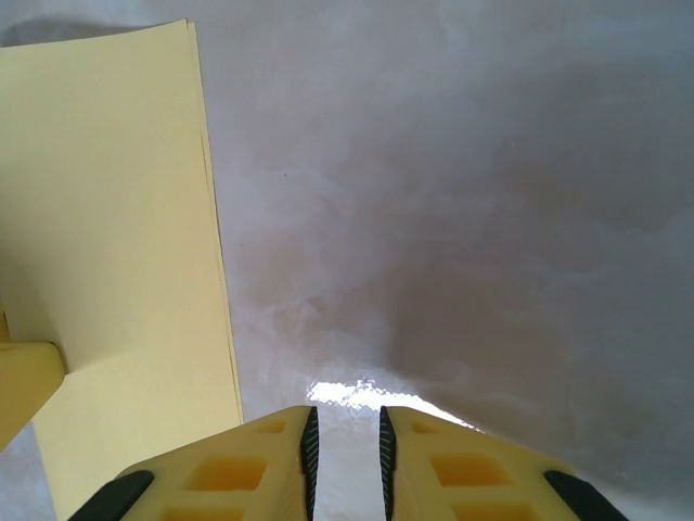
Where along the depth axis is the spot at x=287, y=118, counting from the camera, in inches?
That's 4.1 inches.
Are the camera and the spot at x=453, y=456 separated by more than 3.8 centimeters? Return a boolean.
True
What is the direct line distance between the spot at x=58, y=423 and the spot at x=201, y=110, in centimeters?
About 16.0 centimeters.
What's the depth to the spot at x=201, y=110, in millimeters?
The depth is 114 millimeters.
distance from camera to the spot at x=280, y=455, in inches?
It's roughly 2.7 inches from the lens.
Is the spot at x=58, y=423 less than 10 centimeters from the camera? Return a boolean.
False
